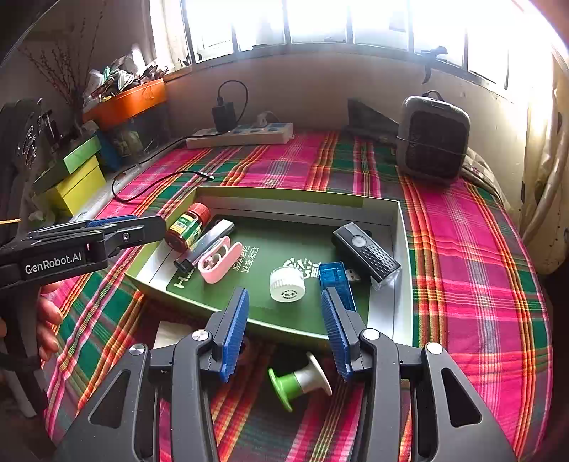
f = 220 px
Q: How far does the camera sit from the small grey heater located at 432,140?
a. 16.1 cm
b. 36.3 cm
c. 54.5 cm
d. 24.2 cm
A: d
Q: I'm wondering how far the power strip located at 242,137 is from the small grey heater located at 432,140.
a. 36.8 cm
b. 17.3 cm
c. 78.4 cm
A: a
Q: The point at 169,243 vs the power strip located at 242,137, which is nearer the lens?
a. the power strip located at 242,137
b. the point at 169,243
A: b
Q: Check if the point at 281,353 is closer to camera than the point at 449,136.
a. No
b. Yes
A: b
